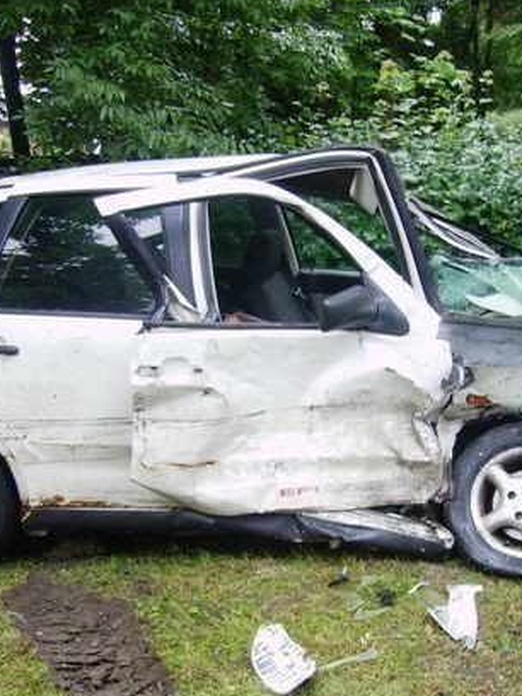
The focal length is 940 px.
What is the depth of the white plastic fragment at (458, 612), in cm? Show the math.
Opposite edges: (468, 583), (468, 649)
True span ≈ 25.9 cm
Apparent span = 649 - 583 = 66 px
Distance = focal length · true span / apparent span = 940 · 25.9 / 66 = 368.9 cm
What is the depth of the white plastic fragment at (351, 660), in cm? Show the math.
Opposite edges: (317, 671), (378, 651)
True span ≈ 24.0 cm
Apparent span = √((378 - 317)² + (671 - 651)²) = 64 px
Distance = focal length · true span / apparent span = 940 · 24.0 / 64 = 352.5 cm
